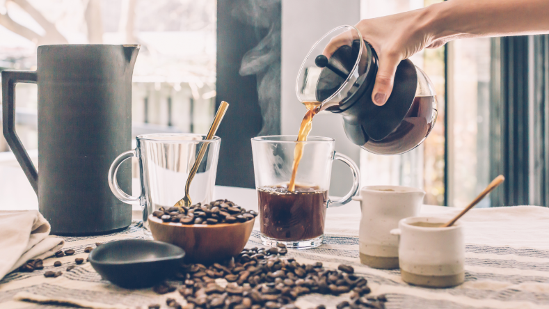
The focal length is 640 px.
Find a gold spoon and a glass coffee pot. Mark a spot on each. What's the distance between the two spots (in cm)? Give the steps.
Gold spoon: at (201, 154), depth ≈ 64.6 cm
Glass coffee pot: at (355, 94), depth ≈ 61.0 cm
Gap across the image ≈ 16.1 cm
Depth gap = 64.6 − 61.0 = 3.6 cm
Distance = √(gap across the image² + depth gap²) = √(16.1² + 3.6²) = 16.5 cm
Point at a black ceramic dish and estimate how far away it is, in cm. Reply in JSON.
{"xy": [136, 262], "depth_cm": 51.6}
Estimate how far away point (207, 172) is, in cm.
65.5
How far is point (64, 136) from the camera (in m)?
0.669
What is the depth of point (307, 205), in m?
0.637
